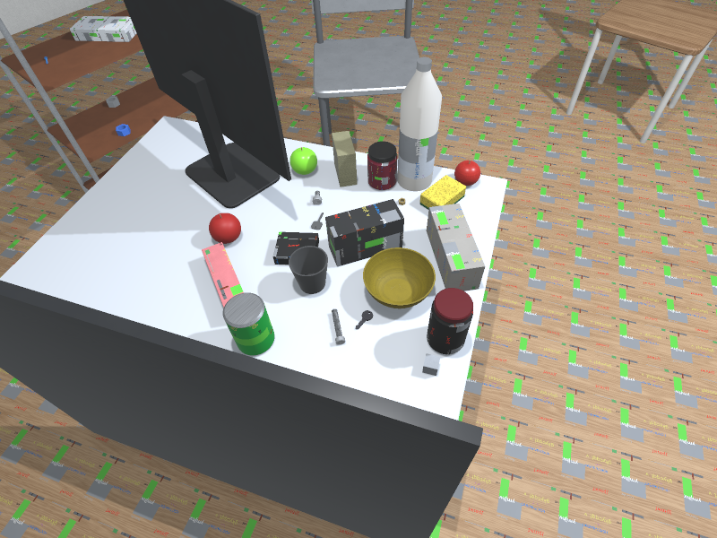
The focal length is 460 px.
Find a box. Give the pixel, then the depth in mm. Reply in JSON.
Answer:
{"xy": [222, 272], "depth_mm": 954}

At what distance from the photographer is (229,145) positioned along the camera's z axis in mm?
1267

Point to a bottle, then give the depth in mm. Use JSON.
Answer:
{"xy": [418, 128], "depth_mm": 1001}

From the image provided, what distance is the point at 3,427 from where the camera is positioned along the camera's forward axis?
145.0cm

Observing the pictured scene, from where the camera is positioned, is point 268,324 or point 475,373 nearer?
point 268,324

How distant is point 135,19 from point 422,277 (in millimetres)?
884

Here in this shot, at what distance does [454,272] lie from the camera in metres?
0.89

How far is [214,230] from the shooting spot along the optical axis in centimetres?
101.0

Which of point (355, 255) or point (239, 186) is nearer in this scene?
point (355, 255)

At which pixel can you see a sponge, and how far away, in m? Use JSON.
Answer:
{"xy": [443, 193], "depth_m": 1.086}

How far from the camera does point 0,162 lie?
90.15 inches

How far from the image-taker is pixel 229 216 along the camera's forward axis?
102.3 centimetres

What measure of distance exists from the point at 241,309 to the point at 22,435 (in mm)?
1139

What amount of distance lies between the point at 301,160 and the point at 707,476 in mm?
1424

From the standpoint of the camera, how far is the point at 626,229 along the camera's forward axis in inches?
73.95

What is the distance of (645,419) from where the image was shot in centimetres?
140.0

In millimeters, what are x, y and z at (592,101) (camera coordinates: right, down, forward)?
(1252, -893, 2450)

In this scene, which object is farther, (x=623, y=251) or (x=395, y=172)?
(x=623, y=251)

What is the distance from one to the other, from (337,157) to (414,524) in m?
0.81

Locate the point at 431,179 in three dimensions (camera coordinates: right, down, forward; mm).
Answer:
(183, -223, 1147)
